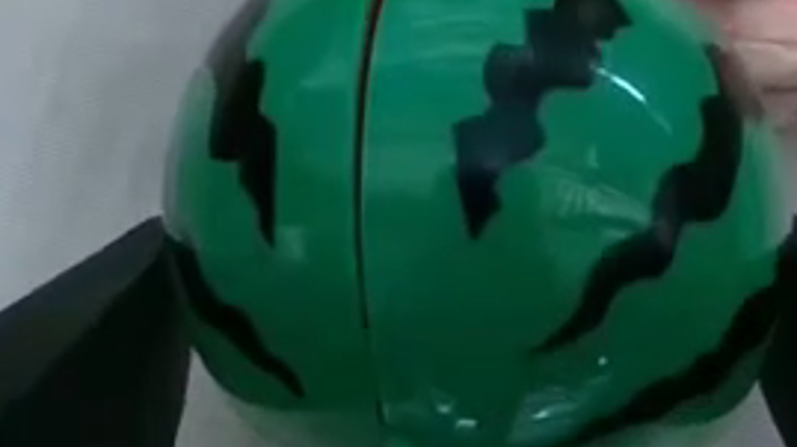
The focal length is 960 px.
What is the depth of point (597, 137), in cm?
8.1
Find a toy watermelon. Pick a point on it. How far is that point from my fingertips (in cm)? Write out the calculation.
Where the fingertips would meet: pixel (463, 256), depth: about 11.0 cm
Toy watermelon: pixel (478, 208), depth: about 8.0 cm
Forward = object depth - fingertip depth = 8.0 - 11.0 = -3.0 cm
Right of the fingertips: about -0.1 cm
Down from the fingertips: about -0.9 cm
Straight-line distance = sqrt(forward^2 + right^2 + down^2) = sqrt((-3.0)^2 + (-0.1)^2 + (-0.9)^2) = 3.1 cm
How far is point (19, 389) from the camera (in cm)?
6.6
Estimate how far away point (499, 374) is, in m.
0.081
